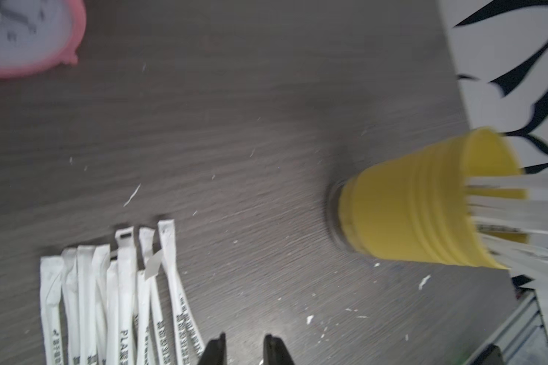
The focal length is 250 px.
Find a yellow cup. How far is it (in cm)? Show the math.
Location: (402, 208)
Edge pixels: (426, 261), (436, 143)
Size in the image = sqrt((436 - 426)^2 + (261 - 143)^2) = 118 px
Real size: about 10.5 cm
Distance = focal length * real size / size in the image = 250 * 10.5 / 118 = 22.2 cm
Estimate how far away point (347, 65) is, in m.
0.379
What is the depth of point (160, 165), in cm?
24.4
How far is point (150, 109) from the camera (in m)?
0.246
